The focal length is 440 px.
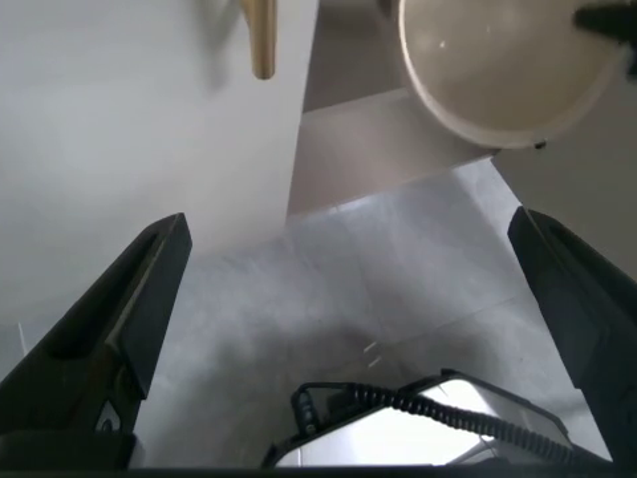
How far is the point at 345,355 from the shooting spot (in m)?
0.719

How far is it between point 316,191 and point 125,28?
0.469 meters

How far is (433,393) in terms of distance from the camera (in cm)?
50.1

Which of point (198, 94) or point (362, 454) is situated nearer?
point (198, 94)

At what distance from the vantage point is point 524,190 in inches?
26.72

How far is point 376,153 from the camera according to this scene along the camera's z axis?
0.666 m

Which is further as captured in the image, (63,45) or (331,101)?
(331,101)

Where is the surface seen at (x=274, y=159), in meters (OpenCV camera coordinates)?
(-0.038, -0.067, 0.370)

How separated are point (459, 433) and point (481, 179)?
493 mm

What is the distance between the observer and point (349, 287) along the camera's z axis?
2.451ft

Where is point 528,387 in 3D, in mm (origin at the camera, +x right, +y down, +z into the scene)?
(368, 259, 749)

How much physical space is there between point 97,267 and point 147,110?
0.294 meters

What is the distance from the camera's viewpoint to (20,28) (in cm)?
15.8

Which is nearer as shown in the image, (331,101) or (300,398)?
(331,101)

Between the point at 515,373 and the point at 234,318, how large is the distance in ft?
1.630

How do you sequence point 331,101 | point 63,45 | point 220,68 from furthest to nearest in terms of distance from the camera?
point 331,101
point 220,68
point 63,45

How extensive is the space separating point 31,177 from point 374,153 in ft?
1.620

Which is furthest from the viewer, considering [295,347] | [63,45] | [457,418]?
[295,347]

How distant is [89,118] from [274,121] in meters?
0.121

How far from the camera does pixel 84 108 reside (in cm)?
21.4

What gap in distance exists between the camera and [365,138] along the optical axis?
2.193ft

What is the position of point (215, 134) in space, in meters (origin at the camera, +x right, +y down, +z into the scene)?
(-0.069, -0.070, 0.291)

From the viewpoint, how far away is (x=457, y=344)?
0.747 meters
